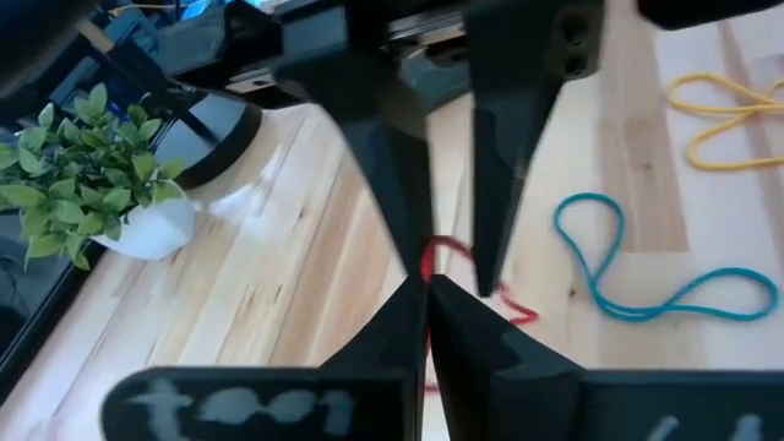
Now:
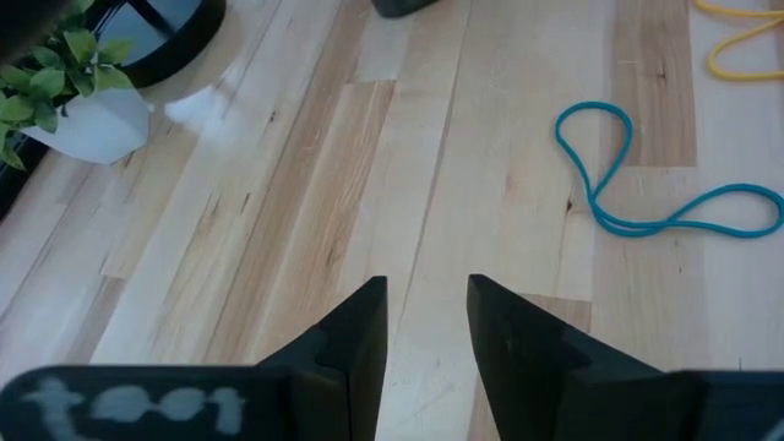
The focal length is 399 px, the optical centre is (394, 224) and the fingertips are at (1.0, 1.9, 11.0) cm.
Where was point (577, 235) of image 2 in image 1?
[581, 322]
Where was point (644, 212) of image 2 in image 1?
[643, 297]
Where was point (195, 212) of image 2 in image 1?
[233, 303]
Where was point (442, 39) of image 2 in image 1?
[450, 139]
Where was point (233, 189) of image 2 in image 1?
[267, 281]
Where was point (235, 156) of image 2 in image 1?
[270, 249]
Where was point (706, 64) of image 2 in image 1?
[686, 155]
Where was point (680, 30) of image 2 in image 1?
[660, 125]
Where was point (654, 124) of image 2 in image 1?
[644, 212]
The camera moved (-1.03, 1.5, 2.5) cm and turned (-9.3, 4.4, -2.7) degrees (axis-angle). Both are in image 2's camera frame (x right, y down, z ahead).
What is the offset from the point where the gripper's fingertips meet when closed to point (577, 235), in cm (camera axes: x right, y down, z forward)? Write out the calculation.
In image 1: (581, 322)
Lens distortion: small
Without the rotation = (581, 322) rotated by (9.3, -4.4, 2.7) degrees = (537, 261)
Shift in x = 537 - 577 = -40 px
Pixels from centre = 537 - 394 = 143 px
Depth = (focal length · move right - pixels from centre · move ahead) / shift = (399 · (-1.03) - 143 · 2.5) / (-40) = (-410.97 - 357.5) / (-40) = -768.47 / (-40) = 19.2 cm
Right of the camera = (x - centre x) · depth / focal length = (577 - 394) · 19.2 / 399 = 8.8 cm
Down from the camera = (y - centre y) · depth / focal length = (235 - 224) · 19.2 / 399 = 0.5 cm
From the fingertips = (right, down, depth) - fingertips = (8.8, 0.5, 19.2) - (1.0, 1.9, 11.0) = (7.8, -1.4, 8.2) cm
Between the fingers? no
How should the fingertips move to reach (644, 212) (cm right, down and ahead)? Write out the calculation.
In image 1: (643, 297)
Lens distortion: small
Without the rotation = (643, 297) rotated by (9.3, -4.4, 2.7) degrees = (596, 240)
Shift in x = 596 - 644 = -48 px
Pixels from centre = 596 - 394 = 202 px
Depth = (focal length · move right - pixels from centre · move ahead) / shift = (399 · (-1.03) - 202 · 2.5) / (-48) = (-410.97 - 505) / (-48) = -915.97 / (-48) = 19.1 cm
Right of the camera = (x - centre x) · depth / focal length = (644 - 394) · 19.1 / 399 = 12.0 cm
Down from the camera = (y - centre y) · depth / focal length = (212 - 224) · 19.1 / 399 = -0.6 cm
From the fingertips = (right, down, depth) - fingertips = (12.0, -0.6, 19.1) - (1.0, 1.9, 11.0) = (11.0, -2.5, 8.1) cm
Between the fingers? no
